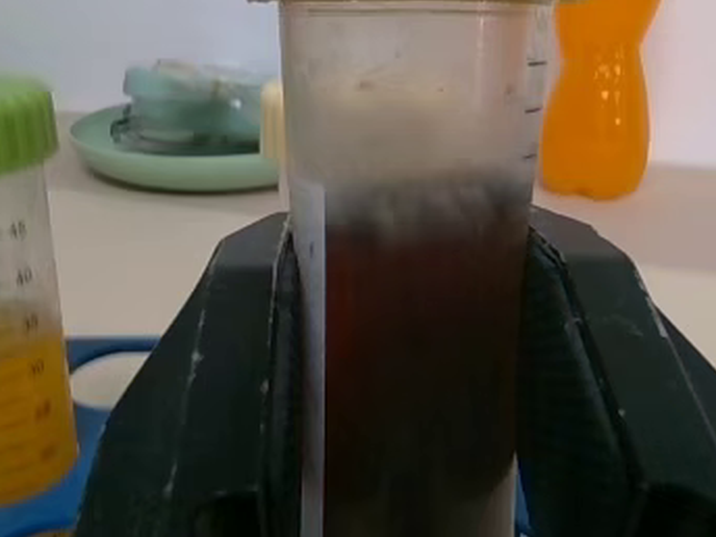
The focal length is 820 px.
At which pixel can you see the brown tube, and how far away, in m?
(x=415, y=317), 0.077 meters
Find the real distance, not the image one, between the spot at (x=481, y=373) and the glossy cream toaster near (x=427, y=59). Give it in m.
I can't answer that: there isn't a glossy cream toaster in the photo.
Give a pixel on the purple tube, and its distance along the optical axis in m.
I can't tell, because I don't see any purple tube.
